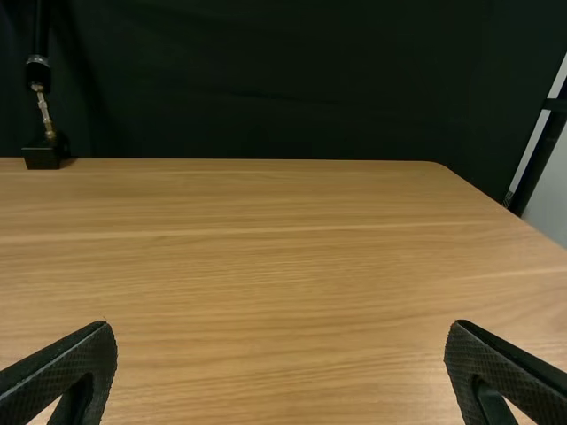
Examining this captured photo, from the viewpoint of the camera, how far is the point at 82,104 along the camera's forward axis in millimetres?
618

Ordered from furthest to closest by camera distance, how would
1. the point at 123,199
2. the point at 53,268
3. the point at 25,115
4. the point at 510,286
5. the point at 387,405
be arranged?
1. the point at 25,115
2. the point at 123,199
3. the point at 510,286
4. the point at 53,268
5. the point at 387,405

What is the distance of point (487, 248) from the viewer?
43.0cm

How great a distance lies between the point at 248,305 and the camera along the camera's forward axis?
0.317 meters

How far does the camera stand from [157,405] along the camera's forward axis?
0.232m

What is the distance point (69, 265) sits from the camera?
0.344 m

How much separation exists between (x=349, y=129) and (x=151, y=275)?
19.38 inches

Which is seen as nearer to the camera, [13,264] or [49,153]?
[13,264]

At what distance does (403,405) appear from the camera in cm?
24.5

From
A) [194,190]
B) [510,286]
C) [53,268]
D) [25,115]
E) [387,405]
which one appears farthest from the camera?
[25,115]

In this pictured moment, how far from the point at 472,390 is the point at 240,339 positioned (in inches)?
8.87

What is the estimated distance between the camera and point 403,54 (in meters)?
0.623

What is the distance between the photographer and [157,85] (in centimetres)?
61.3

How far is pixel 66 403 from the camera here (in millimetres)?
82

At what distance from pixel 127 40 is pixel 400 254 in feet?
1.805

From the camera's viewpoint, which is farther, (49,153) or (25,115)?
(25,115)

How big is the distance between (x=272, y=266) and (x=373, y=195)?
0.242 m

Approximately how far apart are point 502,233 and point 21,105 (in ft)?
2.585

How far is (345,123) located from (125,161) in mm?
413

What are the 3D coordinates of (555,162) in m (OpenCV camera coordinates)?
(0.599, -0.112, 0.734)

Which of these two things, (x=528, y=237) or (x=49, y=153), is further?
(x=49, y=153)

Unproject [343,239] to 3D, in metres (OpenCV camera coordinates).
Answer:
(0.080, 0.031, 0.422)

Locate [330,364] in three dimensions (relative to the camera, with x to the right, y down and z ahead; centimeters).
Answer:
(4.1, 11.9, 27.1)
